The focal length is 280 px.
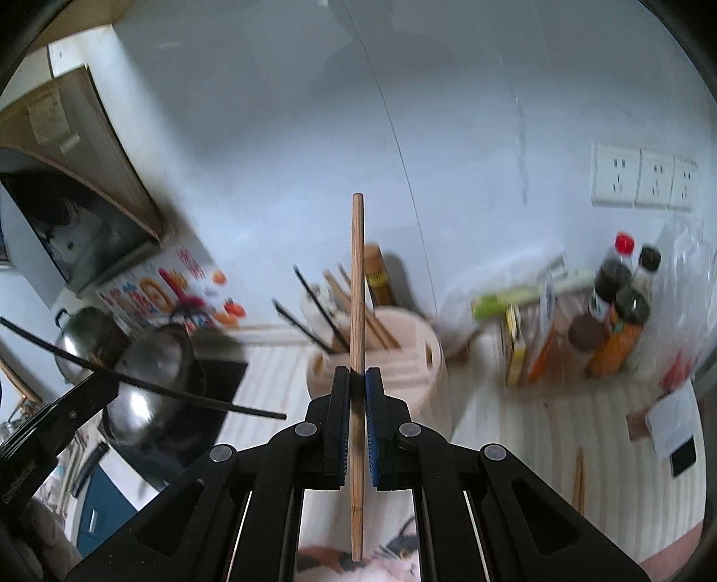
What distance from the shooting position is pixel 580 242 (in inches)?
12.16

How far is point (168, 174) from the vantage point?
350 millimetres

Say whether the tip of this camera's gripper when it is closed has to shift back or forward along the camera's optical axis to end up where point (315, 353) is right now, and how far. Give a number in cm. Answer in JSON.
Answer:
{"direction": "forward", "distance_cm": 17.2}

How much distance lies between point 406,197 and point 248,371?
507 millimetres

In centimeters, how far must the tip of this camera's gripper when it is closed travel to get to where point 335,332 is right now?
17.8

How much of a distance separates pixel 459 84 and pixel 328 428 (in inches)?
12.90

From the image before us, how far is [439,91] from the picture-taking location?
0.23m

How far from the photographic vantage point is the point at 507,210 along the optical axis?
1.027 ft

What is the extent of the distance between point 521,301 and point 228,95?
0.49 meters

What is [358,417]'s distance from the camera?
11.9cm

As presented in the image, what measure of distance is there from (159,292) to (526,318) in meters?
0.82

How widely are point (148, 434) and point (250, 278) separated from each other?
381mm

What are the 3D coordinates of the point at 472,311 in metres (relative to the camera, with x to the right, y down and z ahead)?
(0.158, 0.010, 0.365)

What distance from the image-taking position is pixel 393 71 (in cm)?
21.8

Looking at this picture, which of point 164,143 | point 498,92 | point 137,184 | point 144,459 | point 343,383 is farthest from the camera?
point 144,459

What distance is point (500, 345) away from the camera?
44.4 centimetres

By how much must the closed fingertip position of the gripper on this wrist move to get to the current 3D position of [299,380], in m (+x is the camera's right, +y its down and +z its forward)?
(-0.121, 0.116, 0.409)

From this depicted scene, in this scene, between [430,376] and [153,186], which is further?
[153,186]

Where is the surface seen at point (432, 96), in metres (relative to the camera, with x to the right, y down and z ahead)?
(0.080, -0.227, 0.232)

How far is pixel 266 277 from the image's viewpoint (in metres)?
0.50

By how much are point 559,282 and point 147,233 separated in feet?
2.16

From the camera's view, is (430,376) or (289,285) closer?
(430,376)

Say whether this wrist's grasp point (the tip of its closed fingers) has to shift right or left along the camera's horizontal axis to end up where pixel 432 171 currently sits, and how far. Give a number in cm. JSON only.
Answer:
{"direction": "right", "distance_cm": 8.8}

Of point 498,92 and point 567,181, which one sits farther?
point 567,181

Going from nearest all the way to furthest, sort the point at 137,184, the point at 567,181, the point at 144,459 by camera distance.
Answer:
the point at 567,181, the point at 137,184, the point at 144,459

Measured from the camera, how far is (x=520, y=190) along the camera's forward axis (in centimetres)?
28.8

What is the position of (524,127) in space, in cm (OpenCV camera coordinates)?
(19.1, -20.3, 22.8)
